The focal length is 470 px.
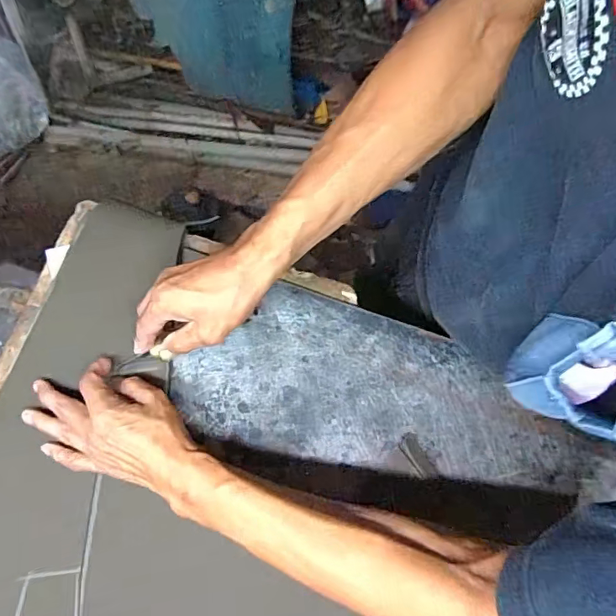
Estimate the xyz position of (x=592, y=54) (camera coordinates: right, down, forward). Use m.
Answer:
(0.136, -0.121, 0.251)

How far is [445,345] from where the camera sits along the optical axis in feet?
1.56

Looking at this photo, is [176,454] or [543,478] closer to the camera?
[176,454]

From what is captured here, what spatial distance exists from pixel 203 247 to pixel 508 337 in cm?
30.4

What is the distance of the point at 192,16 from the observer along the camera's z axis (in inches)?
57.45

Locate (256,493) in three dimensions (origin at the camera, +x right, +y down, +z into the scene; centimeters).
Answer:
(-3.8, 13.4, 33.1)

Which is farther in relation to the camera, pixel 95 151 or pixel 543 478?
pixel 95 151

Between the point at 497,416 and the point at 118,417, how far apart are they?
0.34m

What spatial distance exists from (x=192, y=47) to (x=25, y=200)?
734mm

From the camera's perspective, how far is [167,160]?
1600mm

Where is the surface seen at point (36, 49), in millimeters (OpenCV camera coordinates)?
(-851, -804, 1450)

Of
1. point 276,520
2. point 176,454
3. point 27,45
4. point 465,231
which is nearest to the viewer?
point 276,520

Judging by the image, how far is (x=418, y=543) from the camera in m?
0.30

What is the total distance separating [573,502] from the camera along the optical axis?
0.44m

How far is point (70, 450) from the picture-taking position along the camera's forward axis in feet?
1.31

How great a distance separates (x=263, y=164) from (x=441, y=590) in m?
1.51

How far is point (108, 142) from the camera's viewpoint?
61.70 inches

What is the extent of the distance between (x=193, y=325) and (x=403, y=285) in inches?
12.68

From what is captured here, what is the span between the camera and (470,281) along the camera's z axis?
423mm

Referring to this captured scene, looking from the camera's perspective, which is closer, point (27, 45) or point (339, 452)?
point (339, 452)

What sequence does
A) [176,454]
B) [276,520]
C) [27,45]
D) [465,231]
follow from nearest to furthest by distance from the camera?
[276,520] < [176,454] < [465,231] < [27,45]

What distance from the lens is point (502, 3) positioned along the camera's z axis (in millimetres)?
318

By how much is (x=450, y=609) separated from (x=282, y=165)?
1509 millimetres
